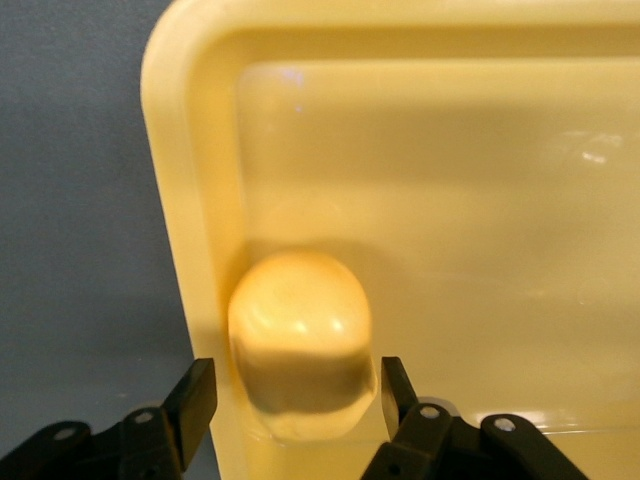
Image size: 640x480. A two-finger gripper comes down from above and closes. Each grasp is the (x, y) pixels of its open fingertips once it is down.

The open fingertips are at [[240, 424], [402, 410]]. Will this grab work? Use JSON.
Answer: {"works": false, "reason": "misses"}

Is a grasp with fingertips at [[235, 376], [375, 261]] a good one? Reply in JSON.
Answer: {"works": true}

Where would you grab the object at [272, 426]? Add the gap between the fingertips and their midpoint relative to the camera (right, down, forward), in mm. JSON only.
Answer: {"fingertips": [[217, 338], [393, 315]], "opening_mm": 80, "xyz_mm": [-8, 37, 174]}

